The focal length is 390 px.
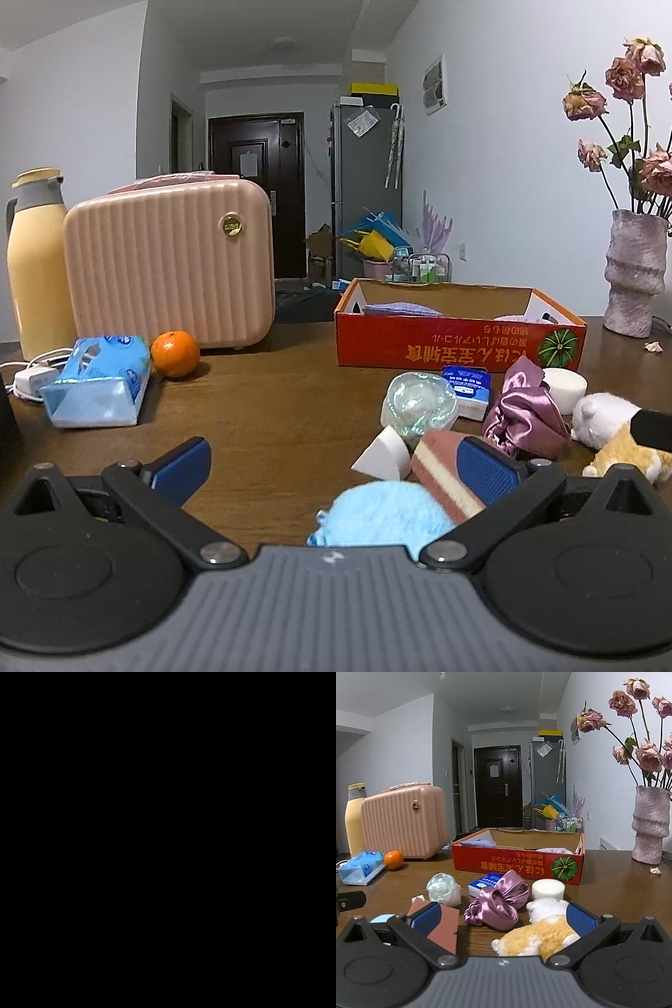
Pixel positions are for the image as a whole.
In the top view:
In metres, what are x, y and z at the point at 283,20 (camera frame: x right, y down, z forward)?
(-0.472, -2.844, 2.596)

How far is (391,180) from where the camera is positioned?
296.8 centimetres

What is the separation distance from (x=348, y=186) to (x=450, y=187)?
1.117 metres

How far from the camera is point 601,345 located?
560 millimetres

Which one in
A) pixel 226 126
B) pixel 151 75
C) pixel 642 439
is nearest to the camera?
pixel 642 439

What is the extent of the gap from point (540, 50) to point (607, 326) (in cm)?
110.1

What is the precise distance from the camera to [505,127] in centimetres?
136.2

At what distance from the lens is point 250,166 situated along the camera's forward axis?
4.384 metres

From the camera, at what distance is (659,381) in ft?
1.368

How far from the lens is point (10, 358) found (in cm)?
51.6

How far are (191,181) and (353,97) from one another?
281.9 centimetres

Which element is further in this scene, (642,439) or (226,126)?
(226,126)

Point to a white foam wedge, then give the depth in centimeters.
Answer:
(381, 457), 27.9 centimeters

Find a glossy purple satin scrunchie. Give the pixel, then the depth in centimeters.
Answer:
(523, 409), 29.3 centimeters

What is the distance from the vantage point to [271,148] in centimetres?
434.2

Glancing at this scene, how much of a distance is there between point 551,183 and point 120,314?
1.338m

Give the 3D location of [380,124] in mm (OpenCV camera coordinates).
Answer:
(353, -1719, 2788)

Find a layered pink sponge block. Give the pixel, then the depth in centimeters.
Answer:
(443, 466), 21.9 centimeters

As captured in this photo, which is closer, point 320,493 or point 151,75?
point 320,493

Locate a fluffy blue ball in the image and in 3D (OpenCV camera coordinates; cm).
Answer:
(383,517), at (2.8, 10.3, 20.2)

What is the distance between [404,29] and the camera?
2.398 m
